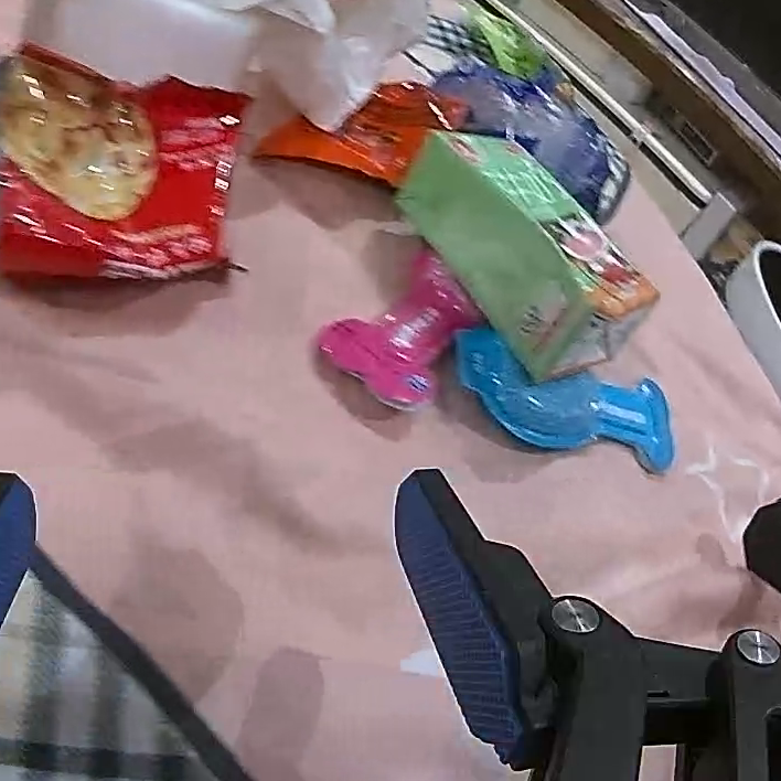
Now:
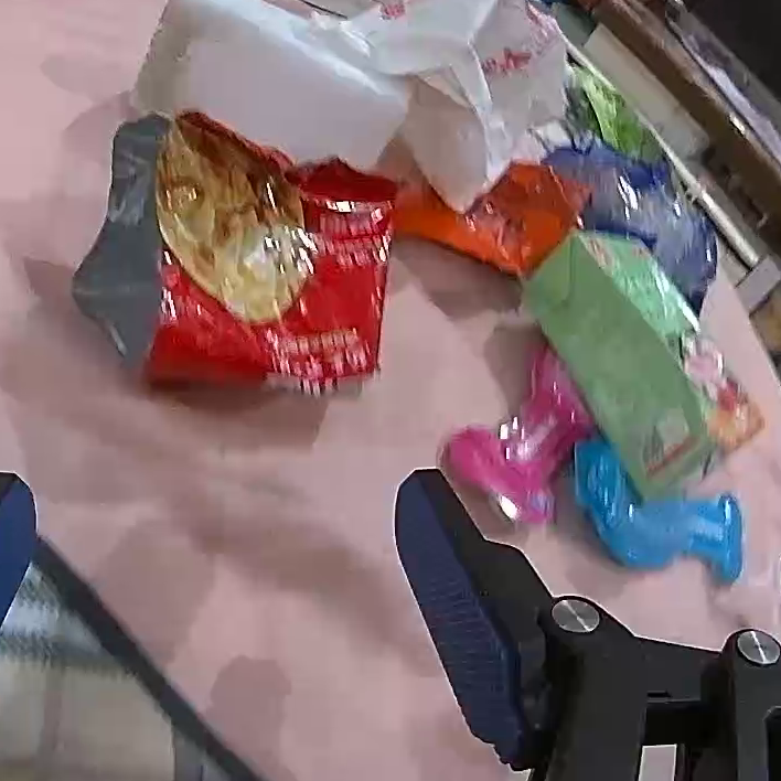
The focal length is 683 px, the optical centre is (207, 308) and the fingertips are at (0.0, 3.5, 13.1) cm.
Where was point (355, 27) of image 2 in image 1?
out of view
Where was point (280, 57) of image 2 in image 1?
[126, 3]
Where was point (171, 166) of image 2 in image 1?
[12, 93]
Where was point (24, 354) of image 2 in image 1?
out of view
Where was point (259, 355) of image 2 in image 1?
[101, 247]
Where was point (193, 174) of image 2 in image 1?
[35, 100]
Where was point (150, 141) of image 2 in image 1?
out of view
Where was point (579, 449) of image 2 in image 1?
[462, 335]
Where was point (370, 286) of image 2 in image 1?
[211, 185]
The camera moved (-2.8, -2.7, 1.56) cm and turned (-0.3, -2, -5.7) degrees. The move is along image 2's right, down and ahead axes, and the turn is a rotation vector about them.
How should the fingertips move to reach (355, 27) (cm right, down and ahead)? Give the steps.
In image 1: out of view, so can't triangulate
Depth by eye: about 19.7 cm
Right of the camera: about 4.6 cm
Down from the camera: about -8.8 cm
From the fingertips = (right, down, depth) - fingertips = (4.6, -8.8, 19.7) - (0.0, 3.5, 13.1) = (4.6, -12.3, 6.6) cm
Between the fingers? no
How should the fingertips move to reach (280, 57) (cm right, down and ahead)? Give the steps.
In image 1: (126, 3)
Lens distortion: noticeable, but triangulation still works here
Without the rotation = (126, 3) rotated by (0.3, 2, 5.7) degrees = (181, -6)
Shift in x = 181 - 280 = -99 px
Pixels from centre = 181 - 207 = -26 px
Depth = (focal length * move right - pixels from centre * move ahead) / shift = (683 * (-2.8) - (-26) * 1.56) / (-99) = (-1912.4 - (-40.56)) / (-99) = -1871.84 / (-99) = 18.9 cm
Right of the camera: about 2.1 cm
Down from the camera: about -7.3 cm
From the fingertips = (right, down, depth) - fingertips = (2.1, -7.3, 18.9) - (0.0, 3.5, 13.1) = (2.1, -10.8, 5.8) cm
Between the fingers? no
